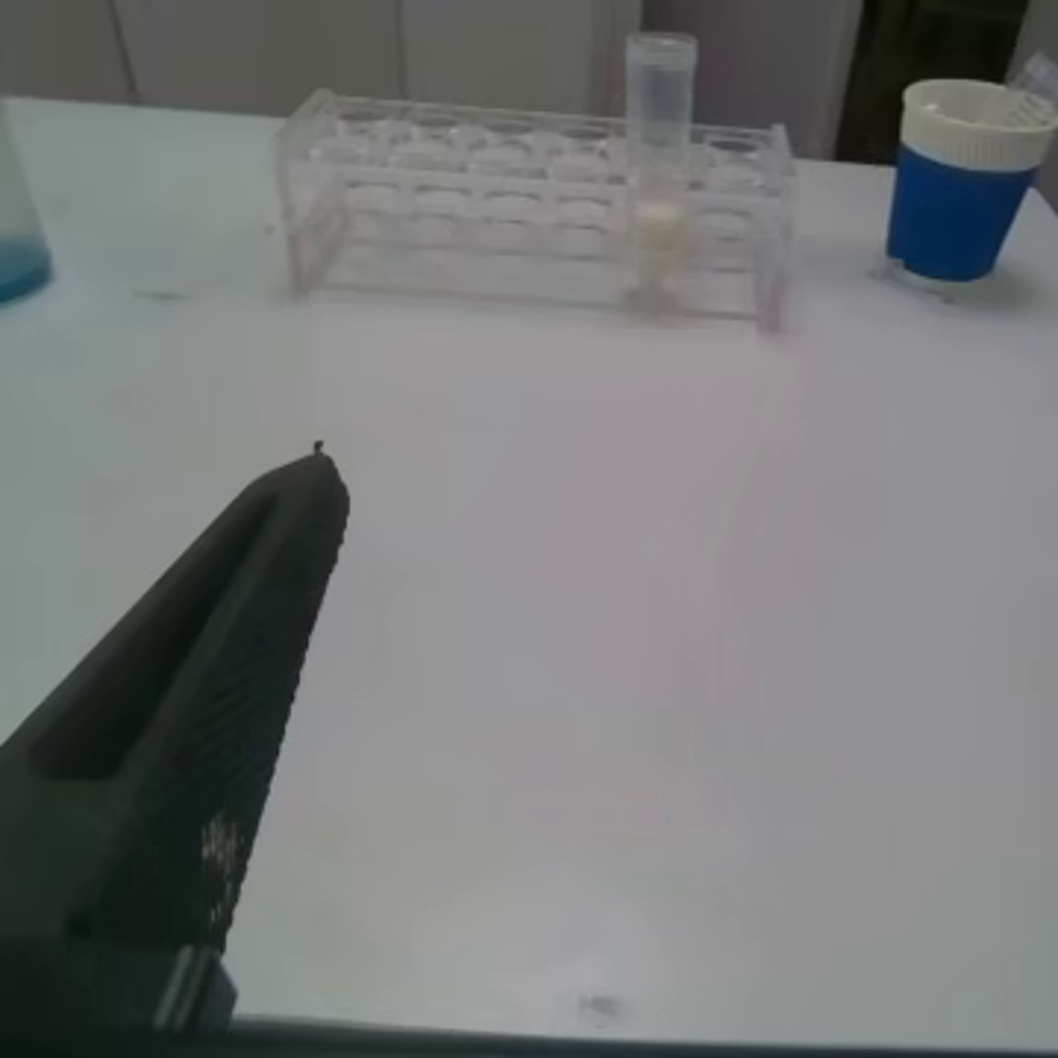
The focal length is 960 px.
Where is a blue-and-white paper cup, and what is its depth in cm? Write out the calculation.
Position in the image: (977, 127)
Endpoints: (962, 280), (984, 84)
Apparent size = sqrt((984 - 962)^2 + (280 - 84)^2) = 197 px
Actual size: about 10.0 cm
Distance from the camera = focal length * actual size / apparent size = 960 * 10.0 / 197 = 48.7 cm
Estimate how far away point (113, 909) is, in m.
0.067
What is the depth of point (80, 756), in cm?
7.7
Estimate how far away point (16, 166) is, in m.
0.433
